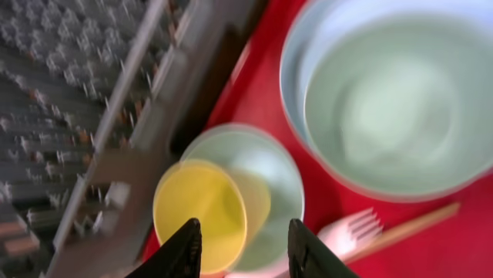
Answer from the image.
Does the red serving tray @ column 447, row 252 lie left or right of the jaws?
right
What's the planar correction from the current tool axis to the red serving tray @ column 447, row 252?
5.9 in right; 3.2 in down
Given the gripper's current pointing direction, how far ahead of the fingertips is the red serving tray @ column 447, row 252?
2.4 in
